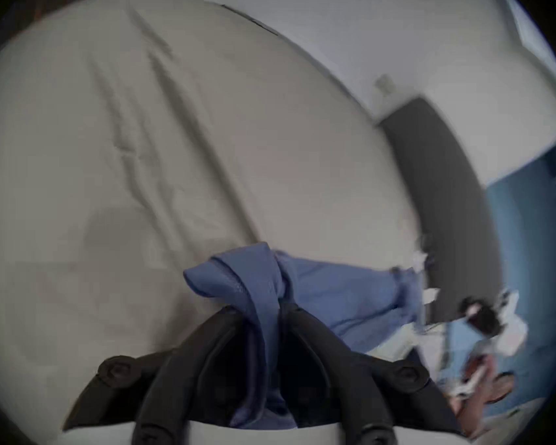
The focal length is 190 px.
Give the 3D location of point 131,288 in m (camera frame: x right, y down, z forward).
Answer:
(-0.099, 0.046, 0.096)

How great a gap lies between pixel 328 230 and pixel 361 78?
51.39 inches

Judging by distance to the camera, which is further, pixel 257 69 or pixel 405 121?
pixel 405 121

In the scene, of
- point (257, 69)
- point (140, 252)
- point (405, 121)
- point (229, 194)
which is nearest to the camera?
point (140, 252)

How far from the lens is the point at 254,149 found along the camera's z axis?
0.220 meters

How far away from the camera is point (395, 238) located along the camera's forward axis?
58.4 cm

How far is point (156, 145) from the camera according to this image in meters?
0.132

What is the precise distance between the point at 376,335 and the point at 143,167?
33.9 cm

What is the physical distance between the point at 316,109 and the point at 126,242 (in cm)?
51.0

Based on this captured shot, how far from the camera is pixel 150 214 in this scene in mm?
117

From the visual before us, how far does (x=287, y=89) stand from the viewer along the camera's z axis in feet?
1.199

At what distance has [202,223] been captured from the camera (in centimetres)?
14.4

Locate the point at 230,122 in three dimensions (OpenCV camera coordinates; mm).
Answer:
(-58, -124, 205)

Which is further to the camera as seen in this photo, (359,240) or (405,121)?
(405,121)

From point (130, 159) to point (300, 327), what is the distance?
6.53 inches

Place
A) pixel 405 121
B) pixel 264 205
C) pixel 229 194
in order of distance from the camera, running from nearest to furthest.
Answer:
pixel 229 194, pixel 264 205, pixel 405 121

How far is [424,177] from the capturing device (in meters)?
0.948

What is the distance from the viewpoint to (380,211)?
0.524 metres

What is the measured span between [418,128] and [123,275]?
65.06 inches

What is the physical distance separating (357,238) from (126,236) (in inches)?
14.13

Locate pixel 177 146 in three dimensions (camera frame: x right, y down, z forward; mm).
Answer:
(-92, -70, 146)

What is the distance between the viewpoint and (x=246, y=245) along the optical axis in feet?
0.550

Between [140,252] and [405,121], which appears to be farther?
[405,121]
